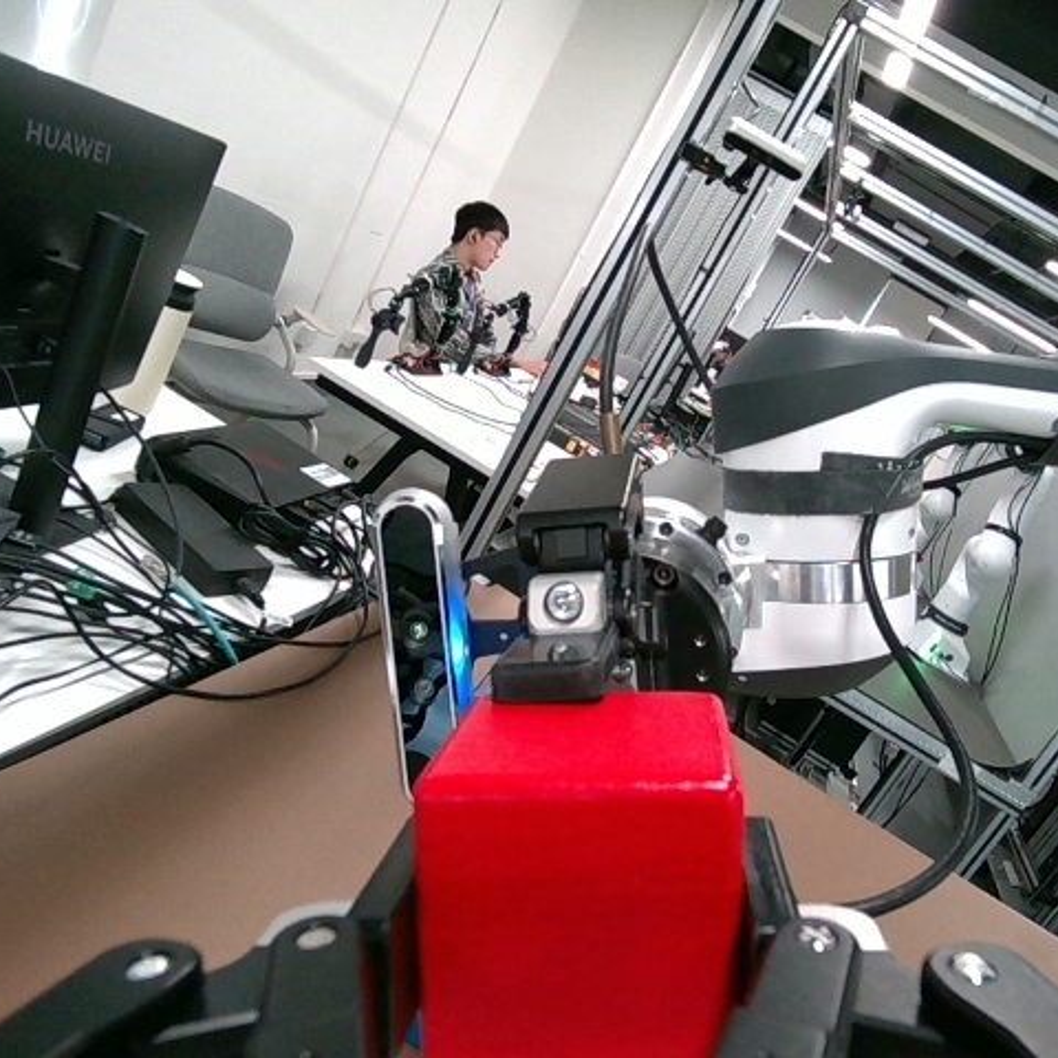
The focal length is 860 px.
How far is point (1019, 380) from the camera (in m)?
0.385
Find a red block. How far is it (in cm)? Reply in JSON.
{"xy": [578, 827], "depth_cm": 12.8}
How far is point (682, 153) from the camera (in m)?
1.225
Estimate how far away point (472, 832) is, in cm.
12.8
